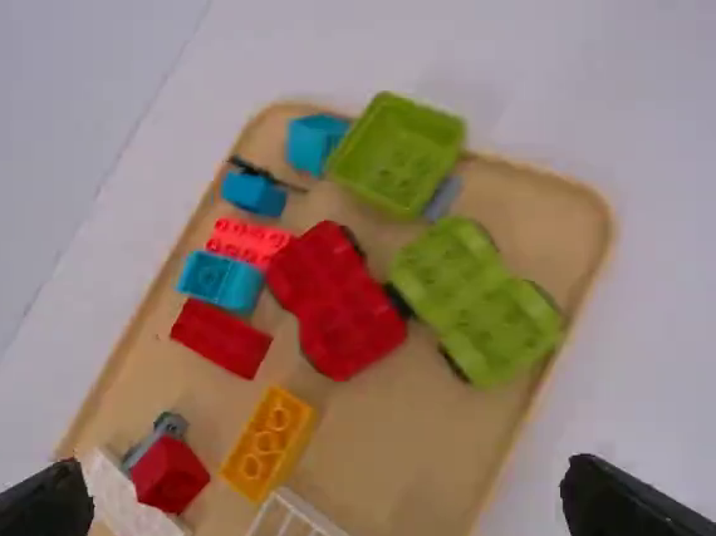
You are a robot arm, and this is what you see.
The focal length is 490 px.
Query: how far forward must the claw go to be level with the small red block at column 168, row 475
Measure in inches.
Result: 6 in
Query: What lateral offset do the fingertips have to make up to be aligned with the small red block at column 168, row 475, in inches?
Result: 4 in to the left
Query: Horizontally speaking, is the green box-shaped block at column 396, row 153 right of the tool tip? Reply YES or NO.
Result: YES
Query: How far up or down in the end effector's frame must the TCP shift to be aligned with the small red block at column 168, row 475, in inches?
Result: 6 in down
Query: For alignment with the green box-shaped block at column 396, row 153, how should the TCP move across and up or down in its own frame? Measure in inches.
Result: 2 in to the right; 1 in up
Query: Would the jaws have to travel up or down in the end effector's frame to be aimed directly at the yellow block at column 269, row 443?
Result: down
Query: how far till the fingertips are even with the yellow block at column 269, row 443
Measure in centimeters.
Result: 16 cm
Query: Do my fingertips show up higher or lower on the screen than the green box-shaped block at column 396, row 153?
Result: lower
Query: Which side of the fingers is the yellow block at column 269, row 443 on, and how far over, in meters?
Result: 0.03 m to the left
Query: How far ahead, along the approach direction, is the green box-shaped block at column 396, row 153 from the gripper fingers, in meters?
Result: 0.24 m
